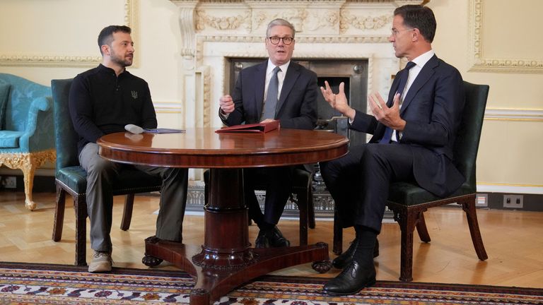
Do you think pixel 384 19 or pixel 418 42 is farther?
pixel 384 19

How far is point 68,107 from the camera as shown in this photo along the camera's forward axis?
275cm

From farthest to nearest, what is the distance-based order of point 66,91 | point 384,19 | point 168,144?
point 384,19 > point 66,91 > point 168,144

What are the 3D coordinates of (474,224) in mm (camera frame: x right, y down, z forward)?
(1005, 356, 2674)

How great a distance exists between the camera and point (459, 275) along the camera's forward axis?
2457 millimetres

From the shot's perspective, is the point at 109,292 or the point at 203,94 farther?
the point at 203,94

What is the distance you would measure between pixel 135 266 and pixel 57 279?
362 millimetres

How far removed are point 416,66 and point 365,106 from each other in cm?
159

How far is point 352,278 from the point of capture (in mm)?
2158

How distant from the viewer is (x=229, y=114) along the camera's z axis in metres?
2.95

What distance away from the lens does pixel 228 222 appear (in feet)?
7.34

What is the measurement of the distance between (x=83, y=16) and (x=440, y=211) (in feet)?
10.4

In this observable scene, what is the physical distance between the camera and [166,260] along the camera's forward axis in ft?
7.86

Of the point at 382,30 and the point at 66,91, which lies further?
the point at 382,30

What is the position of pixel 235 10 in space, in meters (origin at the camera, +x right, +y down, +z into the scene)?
(-0.28, -1.09, 4.11)

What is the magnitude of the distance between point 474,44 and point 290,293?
2.68 m

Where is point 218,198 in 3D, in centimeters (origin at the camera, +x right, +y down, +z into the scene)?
(-22, 19, 223)

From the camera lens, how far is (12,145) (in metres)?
3.85

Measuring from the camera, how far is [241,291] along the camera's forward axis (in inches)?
85.1

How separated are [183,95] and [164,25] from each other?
1.98 ft

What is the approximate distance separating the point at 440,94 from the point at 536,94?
6.65 ft

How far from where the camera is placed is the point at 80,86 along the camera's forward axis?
8.86 feet

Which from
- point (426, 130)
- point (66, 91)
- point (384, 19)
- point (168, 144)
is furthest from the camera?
point (384, 19)
